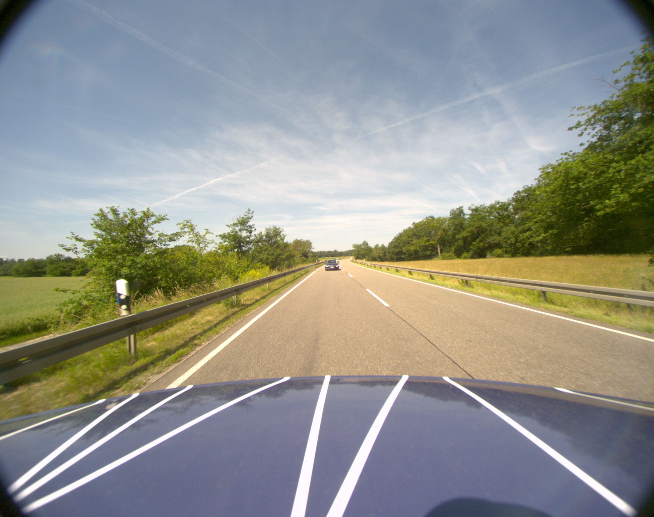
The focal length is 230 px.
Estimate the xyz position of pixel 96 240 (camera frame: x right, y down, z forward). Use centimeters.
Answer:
(-954, -86, 945)

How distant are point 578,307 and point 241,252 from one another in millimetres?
25220

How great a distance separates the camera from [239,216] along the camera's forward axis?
25.8 m

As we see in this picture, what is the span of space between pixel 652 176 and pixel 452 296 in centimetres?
600

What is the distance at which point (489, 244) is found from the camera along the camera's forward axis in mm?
78166

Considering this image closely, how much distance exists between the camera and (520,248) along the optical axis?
6604 centimetres

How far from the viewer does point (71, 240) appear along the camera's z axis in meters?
8.69

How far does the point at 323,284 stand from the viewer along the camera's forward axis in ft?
49.5

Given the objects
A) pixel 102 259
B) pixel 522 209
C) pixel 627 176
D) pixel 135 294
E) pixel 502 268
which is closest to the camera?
pixel 627 176

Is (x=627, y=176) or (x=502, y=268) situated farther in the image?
(x=502, y=268)

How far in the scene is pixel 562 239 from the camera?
929 centimetres

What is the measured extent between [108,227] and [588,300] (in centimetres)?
1577

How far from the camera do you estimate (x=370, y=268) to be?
33091 millimetres

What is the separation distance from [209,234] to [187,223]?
128cm

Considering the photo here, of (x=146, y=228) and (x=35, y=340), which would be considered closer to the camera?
(x=146, y=228)

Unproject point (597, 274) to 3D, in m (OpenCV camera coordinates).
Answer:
(26.88, 1.33, 22.95)

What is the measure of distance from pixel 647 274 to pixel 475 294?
23990 mm

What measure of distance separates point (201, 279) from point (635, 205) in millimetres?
18280

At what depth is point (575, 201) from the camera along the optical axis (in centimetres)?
775

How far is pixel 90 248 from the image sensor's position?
9.27 m

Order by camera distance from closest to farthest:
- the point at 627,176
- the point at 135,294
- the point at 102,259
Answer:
the point at 627,176, the point at 102,259, the point at 135,294

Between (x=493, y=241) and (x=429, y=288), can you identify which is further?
(x=493, y=241)

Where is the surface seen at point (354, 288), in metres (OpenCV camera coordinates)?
(1.43, 1.49, 12.36)
